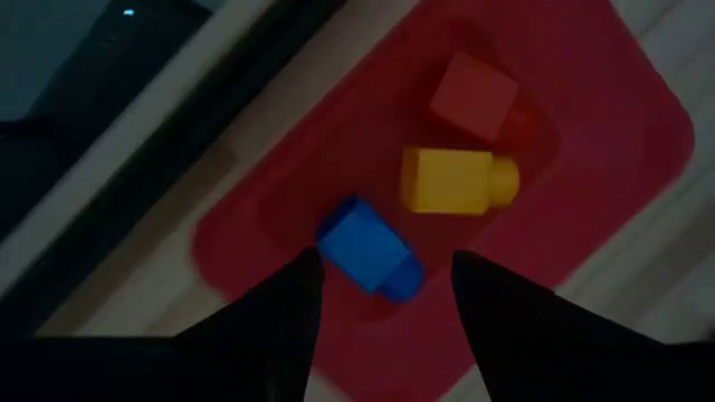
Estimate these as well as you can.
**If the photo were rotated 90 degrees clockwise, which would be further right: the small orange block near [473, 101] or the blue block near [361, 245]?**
the small orange block

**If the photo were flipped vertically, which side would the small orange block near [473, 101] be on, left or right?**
right

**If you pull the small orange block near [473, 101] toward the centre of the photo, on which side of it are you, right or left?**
left

